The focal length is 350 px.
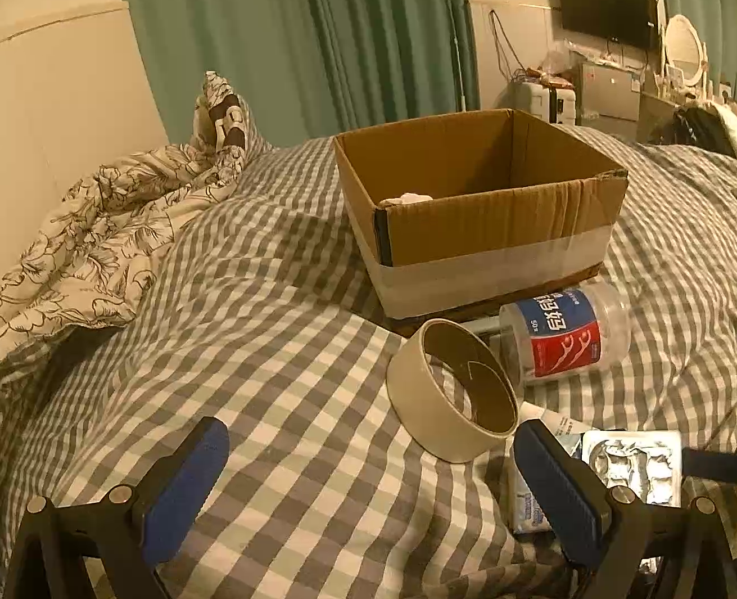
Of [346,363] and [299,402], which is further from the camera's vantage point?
[346,363]

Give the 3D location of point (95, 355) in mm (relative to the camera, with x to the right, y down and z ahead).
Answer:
(-326, 60, 314)

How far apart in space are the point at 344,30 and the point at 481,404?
2314mm

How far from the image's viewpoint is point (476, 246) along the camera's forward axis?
217mm

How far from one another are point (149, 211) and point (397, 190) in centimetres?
38.9

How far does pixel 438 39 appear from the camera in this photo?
1.683 meters

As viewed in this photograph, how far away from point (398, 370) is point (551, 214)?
0.151 metres

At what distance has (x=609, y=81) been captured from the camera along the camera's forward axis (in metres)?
1.251

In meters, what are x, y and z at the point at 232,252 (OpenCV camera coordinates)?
(-0.137, -0.049, 0.329)

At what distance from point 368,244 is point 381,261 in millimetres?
30

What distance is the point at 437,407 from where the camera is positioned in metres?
0.157

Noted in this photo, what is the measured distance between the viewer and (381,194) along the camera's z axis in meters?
0.376

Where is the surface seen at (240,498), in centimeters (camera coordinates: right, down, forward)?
(-4.5, 6.8, 9.9)

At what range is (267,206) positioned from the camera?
400mm

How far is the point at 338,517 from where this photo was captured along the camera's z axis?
10.6 cm

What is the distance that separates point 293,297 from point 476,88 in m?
2.189

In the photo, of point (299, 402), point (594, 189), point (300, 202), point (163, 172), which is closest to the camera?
point (299, 402)

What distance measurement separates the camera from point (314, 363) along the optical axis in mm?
174

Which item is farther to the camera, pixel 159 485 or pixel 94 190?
pixel 94 190

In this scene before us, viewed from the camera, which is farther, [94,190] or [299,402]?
[94,190]

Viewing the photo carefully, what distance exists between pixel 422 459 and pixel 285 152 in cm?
65.8

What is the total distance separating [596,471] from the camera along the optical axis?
13.6cm

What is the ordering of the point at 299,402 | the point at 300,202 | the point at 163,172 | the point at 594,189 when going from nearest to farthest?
the point at 299,402, the point at 594,189, the point at 300,202, the point at 163,172
